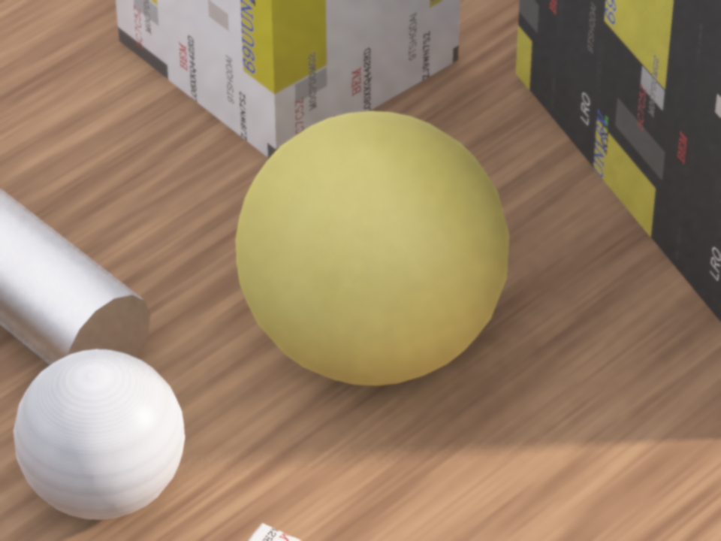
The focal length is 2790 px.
<question>What's the z-distance of point (243, 139) from the camera in millimeters? Tell me briefly.</question>
<answer>It's about 759 millimetres away.</answer>
<question>What depth would a depth sensor at the camera report for the ball seen at (98, 434) in millimeters? Tell me briefly.</question>
<answer>634 millimetres.</answer>
<question>How far does the camera sit from point (214, 478) in millimeters? Tell me briefly.</question>
<answer>Approximately 671 millimetres.</answer>
<question>How far off is point (400, 56) from whoever took this picture in millimeters? Tell me briefly.</question>
<answer>Somewhere near 763 millimetres.</answer>
<question>Q: distance between the ball seen at (98, 434) and point (400, 56) in millimeters? Tell me briefly.</question>
<answer>I'd say 176 millimetres.</answer>
